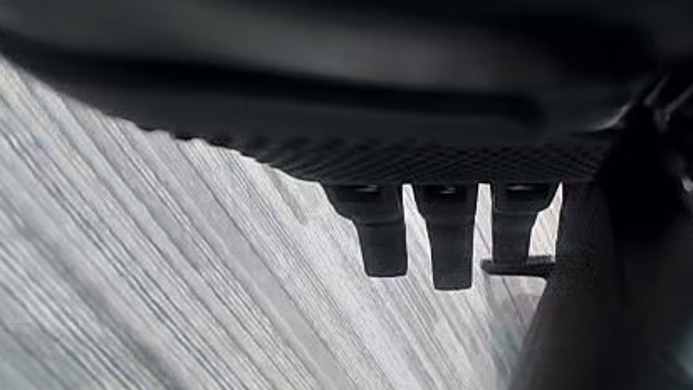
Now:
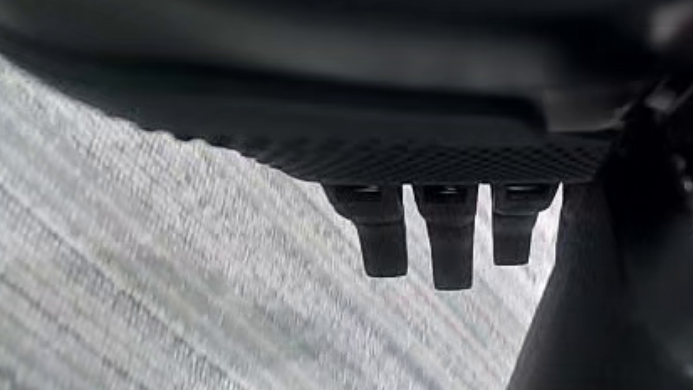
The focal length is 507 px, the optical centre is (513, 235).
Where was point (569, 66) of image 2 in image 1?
on the gripper
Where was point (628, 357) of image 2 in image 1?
on the gripper
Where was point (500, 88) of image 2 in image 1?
on the gripper
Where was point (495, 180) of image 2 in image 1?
on the gripper
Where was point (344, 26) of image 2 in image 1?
on the gripper
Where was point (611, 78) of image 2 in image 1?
on the gripper
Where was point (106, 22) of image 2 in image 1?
on the gripper
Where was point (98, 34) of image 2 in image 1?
on the gripper
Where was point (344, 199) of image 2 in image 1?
on the gripper
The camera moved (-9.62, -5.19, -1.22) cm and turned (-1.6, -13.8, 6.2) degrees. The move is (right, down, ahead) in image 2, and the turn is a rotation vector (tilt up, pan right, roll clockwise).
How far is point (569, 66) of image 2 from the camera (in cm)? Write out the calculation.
Same point in image 1: it moves with the camera, so can't triangulate
Depth by eye ≈ 5.5 cm
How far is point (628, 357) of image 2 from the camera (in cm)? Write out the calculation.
Same point in image 1: it moves with the camera, so can't triangulate
Depth by eye ≈ 5.9 cm
